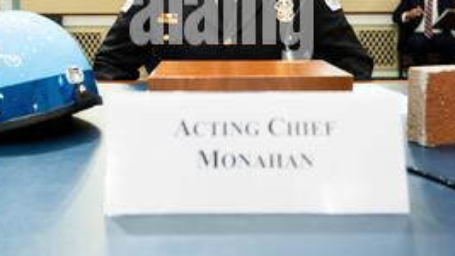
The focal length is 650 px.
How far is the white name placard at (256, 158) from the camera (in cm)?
57.3
